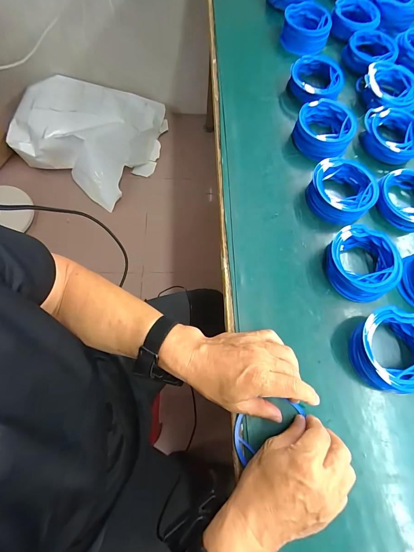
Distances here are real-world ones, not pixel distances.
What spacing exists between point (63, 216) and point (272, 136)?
1.05 meters

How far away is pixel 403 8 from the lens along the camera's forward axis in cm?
56.4

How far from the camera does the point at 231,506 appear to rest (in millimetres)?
264

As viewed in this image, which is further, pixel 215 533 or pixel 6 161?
pixel 6 161

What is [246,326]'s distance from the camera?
374 millimetres

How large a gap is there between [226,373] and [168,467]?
43.7cm

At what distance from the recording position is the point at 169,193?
140.4cm

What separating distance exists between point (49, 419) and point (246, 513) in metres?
0.20

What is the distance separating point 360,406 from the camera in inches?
13.78

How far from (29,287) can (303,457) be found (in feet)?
1.02

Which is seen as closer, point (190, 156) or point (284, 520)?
point (284, 520)

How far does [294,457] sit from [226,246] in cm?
26.9

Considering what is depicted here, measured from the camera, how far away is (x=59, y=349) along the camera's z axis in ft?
0.96

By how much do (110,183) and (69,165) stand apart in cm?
20.0

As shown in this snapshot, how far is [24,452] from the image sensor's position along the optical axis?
0.22 metres

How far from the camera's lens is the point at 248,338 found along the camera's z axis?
33.9 cm

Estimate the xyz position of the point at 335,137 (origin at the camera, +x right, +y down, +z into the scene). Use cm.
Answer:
(21.5, -23.3, 44.7)

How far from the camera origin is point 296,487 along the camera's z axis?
0.25m

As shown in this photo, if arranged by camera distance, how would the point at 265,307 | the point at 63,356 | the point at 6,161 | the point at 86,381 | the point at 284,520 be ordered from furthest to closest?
the point at 6,161 > the point at 265,307 > the point at 86,381 > the point at 63,356 > the point at 284,520

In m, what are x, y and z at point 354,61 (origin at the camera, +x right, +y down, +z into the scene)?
(0.300, -0.437, 0.537)

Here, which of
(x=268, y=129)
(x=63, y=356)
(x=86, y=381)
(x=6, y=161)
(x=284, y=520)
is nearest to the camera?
(x=284, y=520)

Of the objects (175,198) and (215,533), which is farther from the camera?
(175,198)

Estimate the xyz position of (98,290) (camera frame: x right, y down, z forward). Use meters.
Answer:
(-0.136, 0.017, 0.343)
